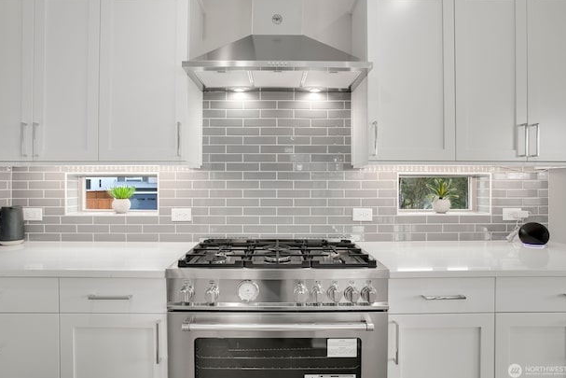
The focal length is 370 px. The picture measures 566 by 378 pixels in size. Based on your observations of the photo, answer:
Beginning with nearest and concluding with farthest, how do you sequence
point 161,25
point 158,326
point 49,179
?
point 158,326
point 161,25
point 49,179

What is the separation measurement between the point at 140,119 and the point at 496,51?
201cm

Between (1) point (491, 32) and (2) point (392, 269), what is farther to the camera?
(1) point (491, 32)

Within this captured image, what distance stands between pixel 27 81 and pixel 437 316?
246 centimetres

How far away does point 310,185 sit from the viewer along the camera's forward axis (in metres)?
2.45

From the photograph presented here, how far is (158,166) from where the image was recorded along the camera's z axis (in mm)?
2362

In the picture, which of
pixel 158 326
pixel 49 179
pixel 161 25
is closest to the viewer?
pixel 158 326

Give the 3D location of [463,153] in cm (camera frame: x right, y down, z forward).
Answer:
(100, -20, 208)

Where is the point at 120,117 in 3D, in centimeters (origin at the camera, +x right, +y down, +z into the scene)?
(-89, -39, 203)

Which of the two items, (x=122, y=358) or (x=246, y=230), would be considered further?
(x=246, y=230)

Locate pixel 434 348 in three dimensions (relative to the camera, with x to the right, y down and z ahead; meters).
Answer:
(0.72, 0.75, 1.77)

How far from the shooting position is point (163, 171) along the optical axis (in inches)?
95.1

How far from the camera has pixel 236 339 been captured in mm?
1716

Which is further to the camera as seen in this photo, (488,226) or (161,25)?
(488,226)

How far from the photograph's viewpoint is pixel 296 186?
2.45m

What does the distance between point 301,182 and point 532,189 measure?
60.8 inches

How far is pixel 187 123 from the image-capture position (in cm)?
208

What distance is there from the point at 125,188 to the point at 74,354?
1094 mm

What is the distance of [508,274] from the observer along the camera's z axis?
1761 millimetres

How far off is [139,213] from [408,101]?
1.82 metres

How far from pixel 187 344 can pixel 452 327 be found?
1241 millimetres

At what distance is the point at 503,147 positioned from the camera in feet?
6.86

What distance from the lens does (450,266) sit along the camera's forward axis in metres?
1.83
